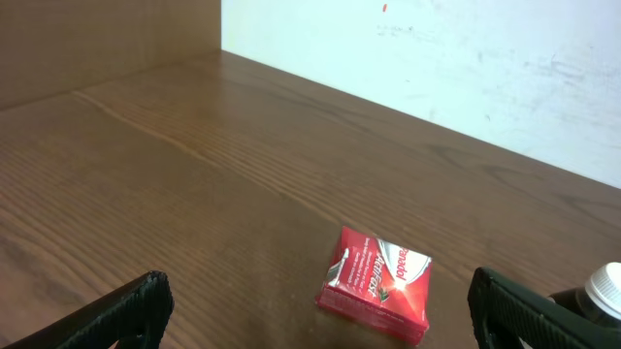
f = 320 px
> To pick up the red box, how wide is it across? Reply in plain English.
A grasp on the red box requires a jaw opening of about 3 inches.
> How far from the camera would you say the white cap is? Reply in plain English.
In this image, the depth of the white cap is roughly 7 inches.
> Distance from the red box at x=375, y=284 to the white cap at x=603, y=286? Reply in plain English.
distance from the white cap at x=603, y=286 to the red box at x=375, y=284 is roughly 6 inches
